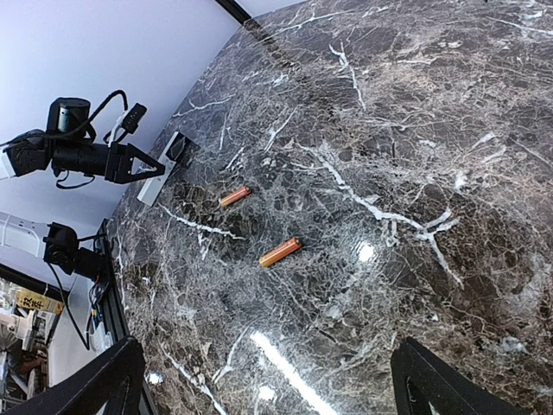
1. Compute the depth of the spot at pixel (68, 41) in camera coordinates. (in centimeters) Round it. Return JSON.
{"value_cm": 55}
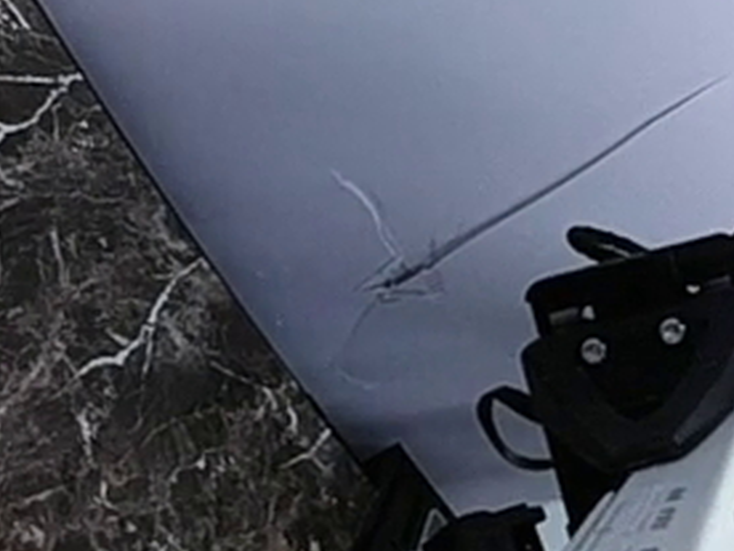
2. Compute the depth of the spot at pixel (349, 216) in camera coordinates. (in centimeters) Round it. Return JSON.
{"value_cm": 75}
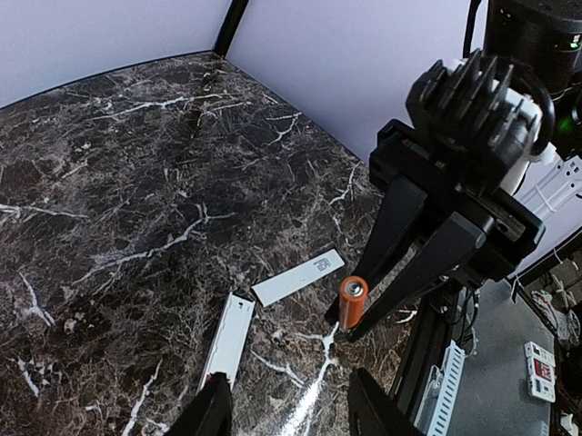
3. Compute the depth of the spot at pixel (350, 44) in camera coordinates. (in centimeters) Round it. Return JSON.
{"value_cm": 62}
